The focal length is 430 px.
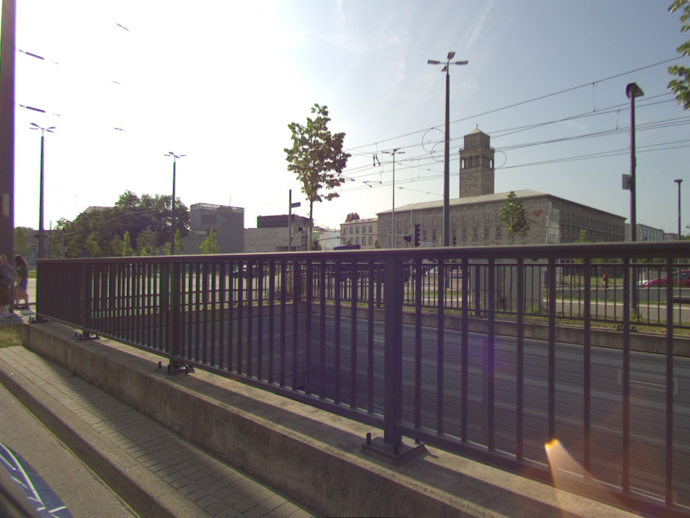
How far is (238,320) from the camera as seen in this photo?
975 centimetres

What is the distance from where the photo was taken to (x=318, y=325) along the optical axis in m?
10.7

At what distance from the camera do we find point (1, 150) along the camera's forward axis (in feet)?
40.8

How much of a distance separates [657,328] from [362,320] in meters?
5.61

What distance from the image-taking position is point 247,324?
9932 millimetres

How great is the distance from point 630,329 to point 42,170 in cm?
5049

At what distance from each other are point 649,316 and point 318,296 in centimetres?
853

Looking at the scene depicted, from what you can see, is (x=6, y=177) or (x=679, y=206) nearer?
(x=6, y=177)

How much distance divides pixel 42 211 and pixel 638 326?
50.0 m

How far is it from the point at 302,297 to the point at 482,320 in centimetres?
645

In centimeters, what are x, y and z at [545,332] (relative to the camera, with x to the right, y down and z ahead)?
(337, 120, 708)

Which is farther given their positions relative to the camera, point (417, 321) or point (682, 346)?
point (417, 321)

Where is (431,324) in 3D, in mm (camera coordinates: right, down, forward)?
(1727, 1262, 8517)

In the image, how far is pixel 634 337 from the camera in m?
6.13

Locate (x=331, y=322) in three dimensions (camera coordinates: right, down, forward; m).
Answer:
(-0.32, 1.49, 10.39)

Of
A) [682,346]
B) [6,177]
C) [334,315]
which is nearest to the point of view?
[682,346]

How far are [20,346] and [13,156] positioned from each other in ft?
27.3

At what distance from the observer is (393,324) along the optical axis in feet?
29.8

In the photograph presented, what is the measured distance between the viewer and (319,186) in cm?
1317

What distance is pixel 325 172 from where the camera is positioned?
1276 centimetres

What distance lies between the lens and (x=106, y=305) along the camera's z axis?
4968 millimetres

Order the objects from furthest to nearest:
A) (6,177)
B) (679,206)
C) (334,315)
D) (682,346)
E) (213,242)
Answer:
(213,242), (679,206), (6,177), (334,315), (682,346)

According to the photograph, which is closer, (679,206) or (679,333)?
(679,333)
